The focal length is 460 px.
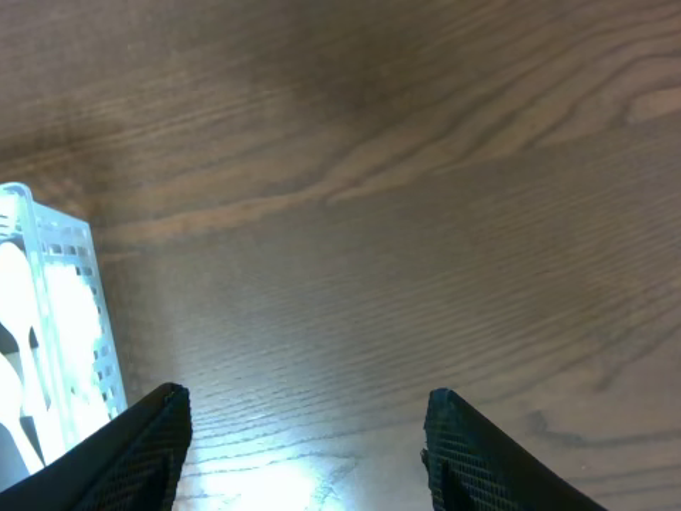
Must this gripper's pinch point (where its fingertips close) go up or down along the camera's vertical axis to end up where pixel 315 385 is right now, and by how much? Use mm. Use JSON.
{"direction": "down", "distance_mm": 57}

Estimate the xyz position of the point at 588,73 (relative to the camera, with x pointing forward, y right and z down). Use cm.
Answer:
(34.6, 17.9, -13.3)

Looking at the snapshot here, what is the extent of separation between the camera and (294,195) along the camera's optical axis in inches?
12.88

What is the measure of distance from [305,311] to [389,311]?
59 mm

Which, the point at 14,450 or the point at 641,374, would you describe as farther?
the point at 641,374

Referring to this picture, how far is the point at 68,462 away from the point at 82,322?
26.3cm

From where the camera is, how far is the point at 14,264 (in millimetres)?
301

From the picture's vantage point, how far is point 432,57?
338 millimetres

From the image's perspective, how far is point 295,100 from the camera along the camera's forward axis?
1.080 feet

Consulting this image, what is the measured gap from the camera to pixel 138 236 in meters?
0.32

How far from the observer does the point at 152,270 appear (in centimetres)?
31.8

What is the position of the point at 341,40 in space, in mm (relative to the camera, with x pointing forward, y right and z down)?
(333, 0, -156)

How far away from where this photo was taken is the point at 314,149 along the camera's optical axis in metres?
0.33

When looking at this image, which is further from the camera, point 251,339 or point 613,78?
point 613,78

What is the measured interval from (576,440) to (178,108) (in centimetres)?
36.9

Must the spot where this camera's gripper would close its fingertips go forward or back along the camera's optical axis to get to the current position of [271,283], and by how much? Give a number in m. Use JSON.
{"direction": "forward", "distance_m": 0.229}

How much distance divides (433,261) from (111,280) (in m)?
0.23

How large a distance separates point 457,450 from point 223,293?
26.2 centimetres

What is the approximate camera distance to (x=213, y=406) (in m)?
0.32

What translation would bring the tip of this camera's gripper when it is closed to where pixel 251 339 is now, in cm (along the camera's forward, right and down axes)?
(22.7, -5.5, 2.5)

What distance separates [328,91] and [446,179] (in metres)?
0.11

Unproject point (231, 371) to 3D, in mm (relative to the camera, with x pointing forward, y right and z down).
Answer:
(320, -77, 81)

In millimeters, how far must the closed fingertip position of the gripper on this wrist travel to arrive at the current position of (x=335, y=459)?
254

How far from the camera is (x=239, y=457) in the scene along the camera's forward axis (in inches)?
12.54
